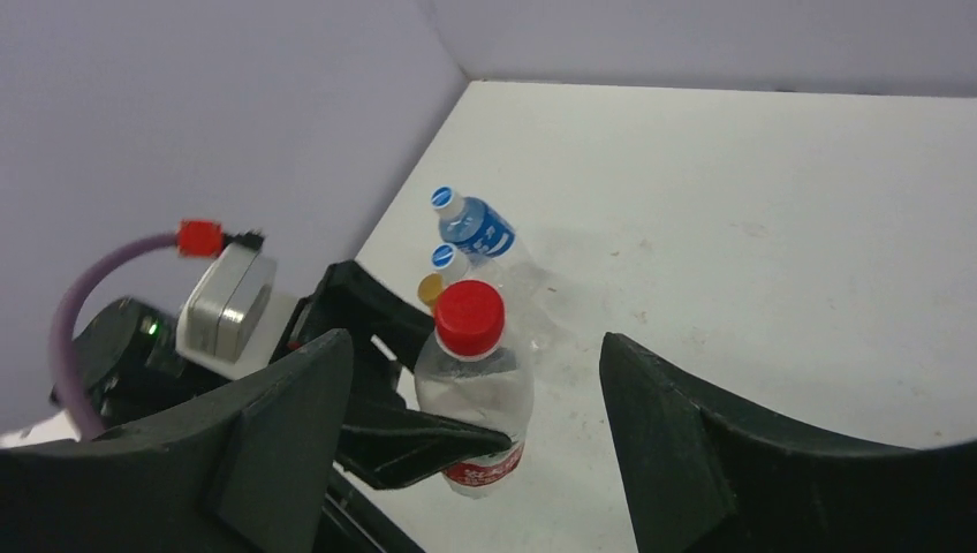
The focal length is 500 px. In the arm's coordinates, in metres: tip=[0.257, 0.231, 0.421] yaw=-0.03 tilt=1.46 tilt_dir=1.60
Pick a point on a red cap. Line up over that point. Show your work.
Red cap: pixel (469, 308)
Where the gripper would land: (696, 511)
Offset right in the picture ≈ -0.032 m
Offset up in the picture ≈ 0.043 m
Picture right, in the arm's axes = (cos(yaw), sin(yaw)) = (cos(-0.03), sin(-0.03)) = (1.000, -0.030)
Picture up, in the arm's axes = (-sin(yaw), cos(yaw)) = (0.030, 1.000)
Move = offset right × picture right + offset up × picture up = -0.032 × (1.000, -0.030) + 0.043 × (0.030, 1.000) = (-0.031, 0.044) m
Target = tip + move = (0.257, 0.231) + (-0.031, 0.044) = (0.226, 0.275) m
Length of the move = √((-0.031)² + 0.044²) = 0.054 m
Lined up before the move (within 0.02 m)? 0.054 ≥ 0.02, so no
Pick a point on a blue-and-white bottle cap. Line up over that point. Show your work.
Blue-and-white bottle cap: pixel (449, 262)
Where the gripper would land: (696, 511)
Offset right in the picture ≈ -0.149 m
Offset up in the picture ≈ 0.204 m
Picture right, in the arm's axes = (cos(yaw), sin(yaw)) = (cos(-0.03), sin(-0.03)) = (1.000, -0.030)
Picture up, in the arm's axes = (-sin(yaw), cos(yaw)) = (0.030, 1.000)
Move = offset right × picture right + offset up × picture up = -0.149 × (1.000, -0.030) + 0.204 × (0.030, 1.000) = (-0.143, 0.208) m
Target = tip + move = (0.257, 0.231) + (-0.143, 0.208) = (0.114, 0.439) m
Length of the move = √((-0.143)² + 0.208²) = 0.252 m
Lined up before the move (within 0.02 m)? 0.252 ≥ 0.02, so no
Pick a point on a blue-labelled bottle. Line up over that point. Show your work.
Blue-labelled bottle: pixel (472, 227)
Where the gripper would land: (696, 511)
Offset right in the picture ≈ -0.148 m
Offset up in the picture ≈ 0.274 m
Picture right, in the arm's axes = (cos(yaw), sin(yaw)) = (cos(-0.03), sin(-0.03)) = (1.000, -0.030)
Picture up, in the arm's axes = (-sin(yaw), cos(yaw)) = (0.030, 1.000)
Move = offset right × picture right + offset up × picture up = -0.148 × (1.000, -0.030) + 0.274 × (0.030, 1.000) = (-0.140, 0.278) m
Target = tip + move = (0.257, 0.231) + (-0.140, 0.278) = (0.117, 0.509) m
Length of the move = √((-0.140)² + 0.278²) = 0.311 m
Lined up before the move (within 0.02 m)? 0.311 ≥ 0.02, so no
